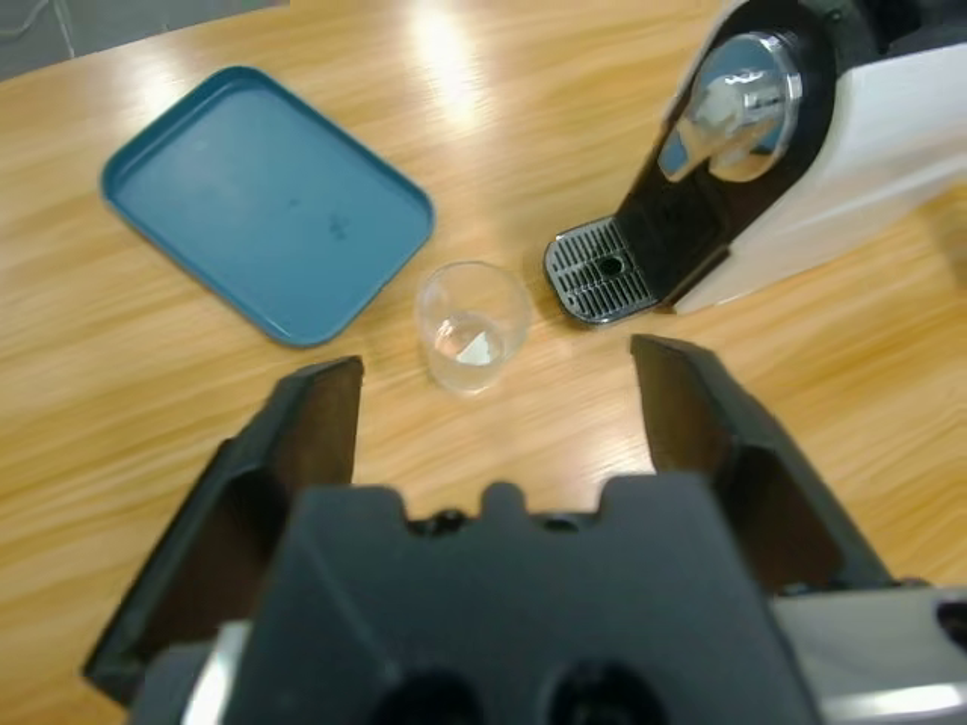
- how wide the silver knob at column 736, row 124 is in cm? Number only.
= 5.3
- Hey, how wide's the blue tray at column 244, row 185 in cm? Number only.
= 23.5
- The blue tray at column 244, row 185 or the silver knob at column 736, row 124: which one is farther away from the camera?
= blue tray
